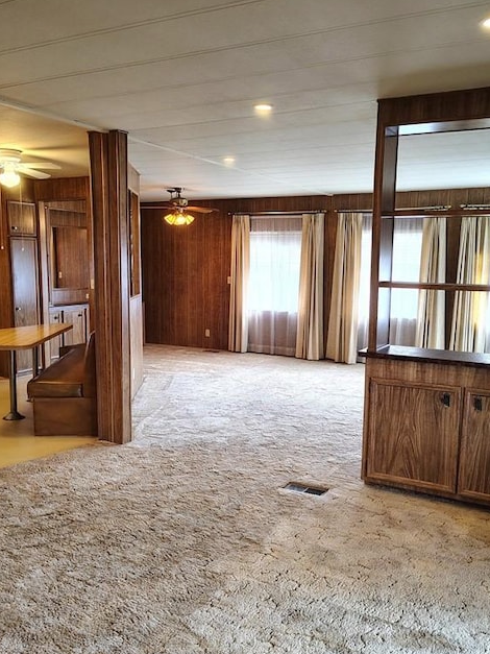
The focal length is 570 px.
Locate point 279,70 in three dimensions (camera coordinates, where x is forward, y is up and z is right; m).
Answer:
(2.89, 1.29, 0.18)

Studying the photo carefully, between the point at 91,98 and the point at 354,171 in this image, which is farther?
the point at 354,171

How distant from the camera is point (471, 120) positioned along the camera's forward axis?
3.34 metres

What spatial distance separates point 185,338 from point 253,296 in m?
1.54

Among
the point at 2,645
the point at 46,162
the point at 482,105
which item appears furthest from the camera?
the point at 46,162

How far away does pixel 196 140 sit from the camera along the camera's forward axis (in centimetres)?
457

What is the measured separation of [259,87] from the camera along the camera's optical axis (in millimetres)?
3164

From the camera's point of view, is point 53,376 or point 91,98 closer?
point 91,98

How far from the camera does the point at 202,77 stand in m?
2.99

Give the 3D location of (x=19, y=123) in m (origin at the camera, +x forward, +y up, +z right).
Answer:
(4.10, 1.45, -1.61)

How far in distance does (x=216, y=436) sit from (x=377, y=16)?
11.4 feet

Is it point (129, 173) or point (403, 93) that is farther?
point (129, 173)

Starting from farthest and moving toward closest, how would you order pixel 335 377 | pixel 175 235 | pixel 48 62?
1. pixel 175 235
2. pixel 335 377
3. pixel 48 62

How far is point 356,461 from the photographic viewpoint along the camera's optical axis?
168 inches

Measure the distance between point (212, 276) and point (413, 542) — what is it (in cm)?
689

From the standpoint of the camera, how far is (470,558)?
2864 millimetres

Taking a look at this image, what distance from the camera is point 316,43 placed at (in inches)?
99.7

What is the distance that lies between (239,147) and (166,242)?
16.7 ft

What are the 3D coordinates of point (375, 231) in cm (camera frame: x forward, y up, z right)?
(370, 62, 84)

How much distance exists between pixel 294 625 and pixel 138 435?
9.13ft

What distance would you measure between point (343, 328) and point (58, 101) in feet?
18.5

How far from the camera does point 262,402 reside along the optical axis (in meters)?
6.05

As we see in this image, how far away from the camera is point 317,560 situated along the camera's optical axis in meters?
2.83
